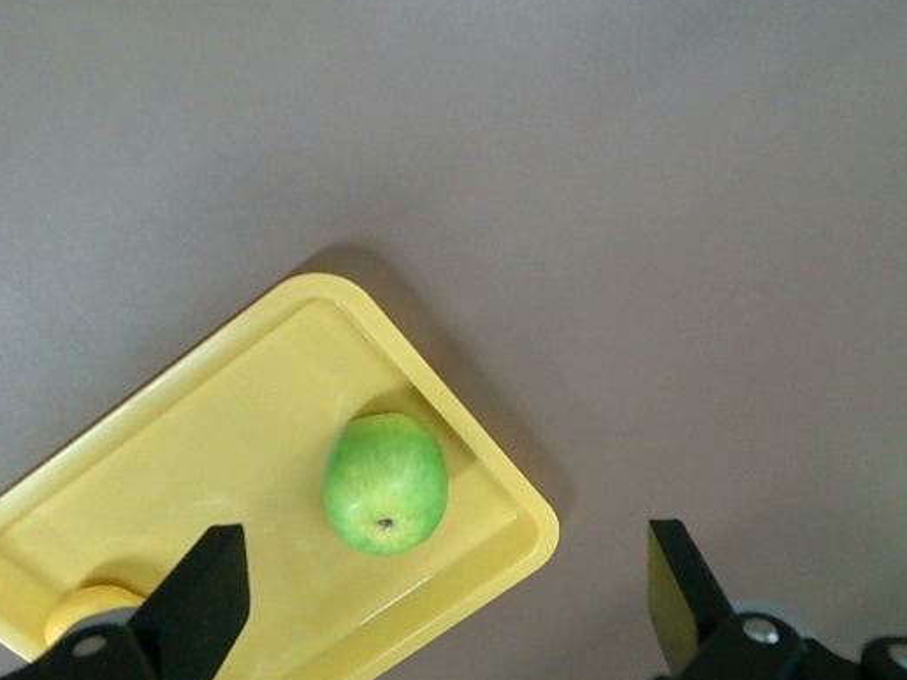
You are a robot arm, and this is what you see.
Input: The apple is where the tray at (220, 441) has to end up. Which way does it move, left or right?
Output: Right.
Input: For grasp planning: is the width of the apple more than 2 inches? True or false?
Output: True.
